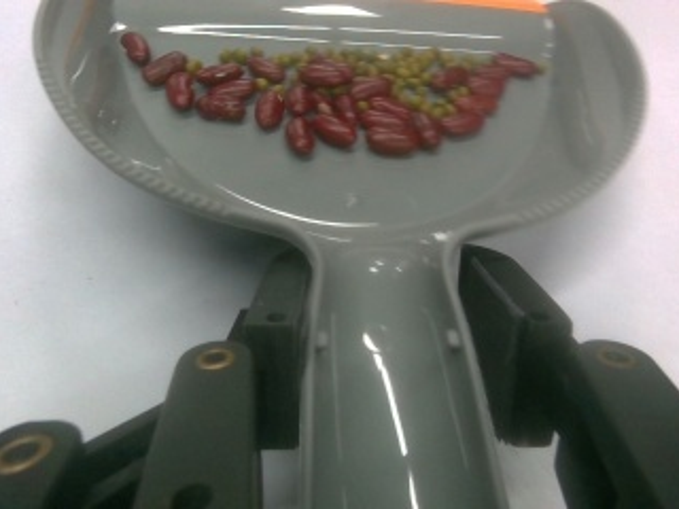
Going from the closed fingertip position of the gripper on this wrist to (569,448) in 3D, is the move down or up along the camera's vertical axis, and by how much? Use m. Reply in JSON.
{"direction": "down", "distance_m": 0.020}

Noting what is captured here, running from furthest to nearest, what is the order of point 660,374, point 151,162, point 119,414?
point 151,162 → point 119,414 → point 660,374

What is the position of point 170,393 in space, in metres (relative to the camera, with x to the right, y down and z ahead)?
(-0.023, 0.019, 0.061)

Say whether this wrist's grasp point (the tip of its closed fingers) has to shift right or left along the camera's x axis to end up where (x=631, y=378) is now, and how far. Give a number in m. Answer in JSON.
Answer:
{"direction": "right", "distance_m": 0.029}

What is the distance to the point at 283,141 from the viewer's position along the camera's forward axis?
136 millimetres

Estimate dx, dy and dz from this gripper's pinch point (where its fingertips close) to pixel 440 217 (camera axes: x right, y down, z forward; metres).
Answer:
(0.016, -0.016, 0.011)

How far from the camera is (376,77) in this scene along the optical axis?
0.151 metres

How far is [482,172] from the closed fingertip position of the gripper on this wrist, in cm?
5.0

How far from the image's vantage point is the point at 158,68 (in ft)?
0.479

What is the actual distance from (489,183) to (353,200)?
1.64 inches

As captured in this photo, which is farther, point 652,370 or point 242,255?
point 242,255

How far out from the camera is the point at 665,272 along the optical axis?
0.133m

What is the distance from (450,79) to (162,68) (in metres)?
0.095

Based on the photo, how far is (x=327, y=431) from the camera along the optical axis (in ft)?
0.251

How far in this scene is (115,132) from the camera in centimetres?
12.6

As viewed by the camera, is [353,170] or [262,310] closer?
[262,310]

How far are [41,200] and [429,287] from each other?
0.369 ft

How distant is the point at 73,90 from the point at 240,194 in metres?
0.058

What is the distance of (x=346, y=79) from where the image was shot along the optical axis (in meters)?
0.147

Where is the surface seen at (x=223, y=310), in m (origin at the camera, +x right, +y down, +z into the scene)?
(-0.029, 0.014, 0.117)

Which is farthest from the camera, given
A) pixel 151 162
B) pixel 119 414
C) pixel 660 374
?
pixel 151 162

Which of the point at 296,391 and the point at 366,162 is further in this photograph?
the point at 366,162

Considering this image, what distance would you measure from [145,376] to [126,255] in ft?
0.114

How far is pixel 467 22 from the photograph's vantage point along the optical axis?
17.4 cm

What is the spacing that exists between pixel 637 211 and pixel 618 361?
0.326ft

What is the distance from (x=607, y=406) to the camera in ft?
0.188

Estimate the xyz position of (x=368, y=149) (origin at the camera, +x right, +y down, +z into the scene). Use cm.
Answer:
(0.9, -3.1, 13.7)
